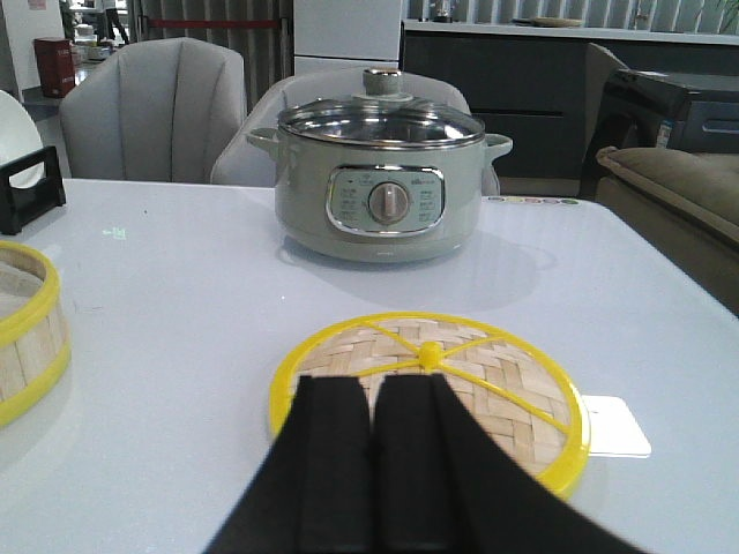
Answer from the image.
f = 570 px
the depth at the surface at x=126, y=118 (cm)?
approx. 150.5 centimeters
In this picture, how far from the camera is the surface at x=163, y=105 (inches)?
approx. 59.4 inches
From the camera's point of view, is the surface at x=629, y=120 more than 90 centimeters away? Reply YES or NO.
YES
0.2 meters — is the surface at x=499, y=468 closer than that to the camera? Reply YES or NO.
YES
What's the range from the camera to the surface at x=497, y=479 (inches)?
approx. 3.2 inches
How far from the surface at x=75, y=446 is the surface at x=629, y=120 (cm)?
approx. 204.8 centimeters
